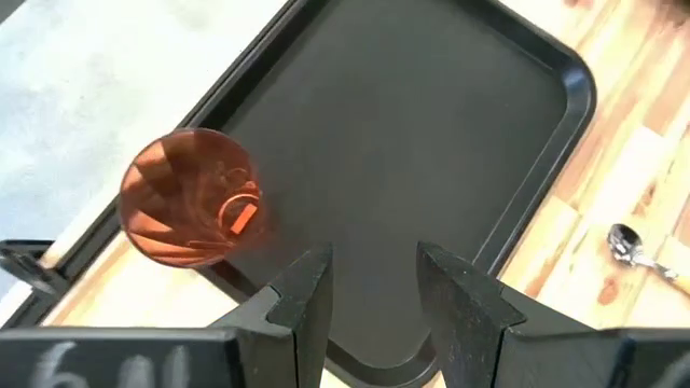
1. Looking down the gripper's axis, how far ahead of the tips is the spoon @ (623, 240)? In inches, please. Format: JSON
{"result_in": 9.8}
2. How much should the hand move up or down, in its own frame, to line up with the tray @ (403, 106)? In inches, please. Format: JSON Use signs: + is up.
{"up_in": 0.6}
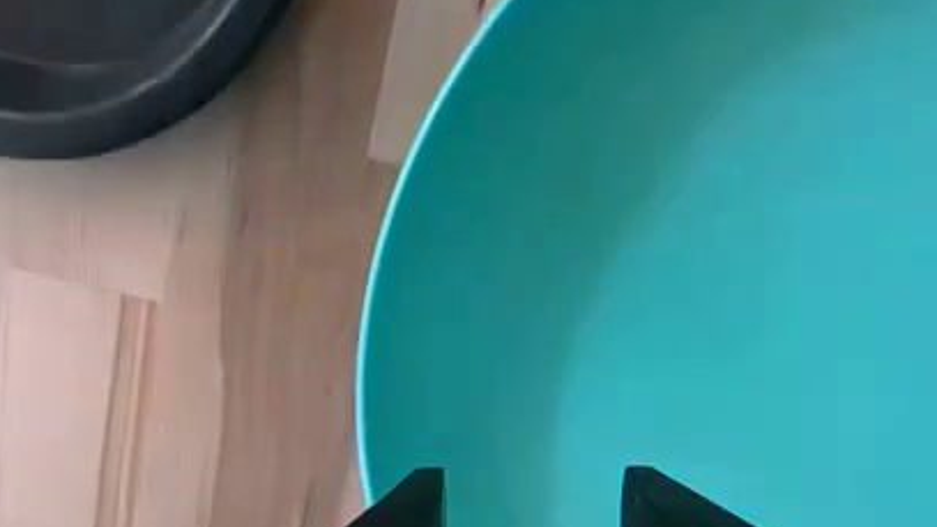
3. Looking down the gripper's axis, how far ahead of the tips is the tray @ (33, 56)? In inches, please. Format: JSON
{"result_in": 4.1}
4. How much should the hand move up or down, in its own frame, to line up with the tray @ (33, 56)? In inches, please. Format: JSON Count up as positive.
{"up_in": 2.7}
